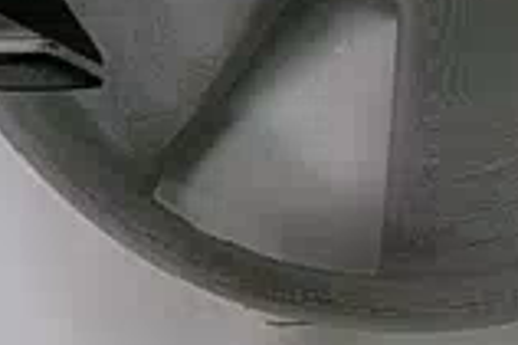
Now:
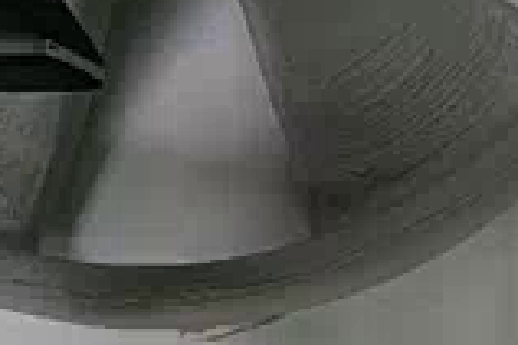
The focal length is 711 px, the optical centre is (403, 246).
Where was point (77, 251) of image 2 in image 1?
[181, 207]
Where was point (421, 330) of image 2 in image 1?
out of view
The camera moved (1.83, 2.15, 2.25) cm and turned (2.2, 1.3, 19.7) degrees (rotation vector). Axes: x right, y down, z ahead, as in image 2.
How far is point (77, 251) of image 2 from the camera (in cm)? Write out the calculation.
Same point in image 1: (181, 207)
Lens distortion: small
Without the rotation = (181, 207) rotated by (-2.2, -1.3, -19.7) degrees = (168, 314)
Parallax in x = 168 - 77 = 91 px
Pixels from centre = 168 - 403 = -235 px
Depth = (focal length × move right - pixels from centre × move ahead) / parallax = (711 × 1.83 - (-235) × 2.25) / 91 = (1301.13 - (-528.75)) / 91 = 1829.88 / 91 = 20.1 cm
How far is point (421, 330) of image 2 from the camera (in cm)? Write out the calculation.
Same point in image 1: out of view, so can't triangulate
Estimated depth ≈ 21.2 cm
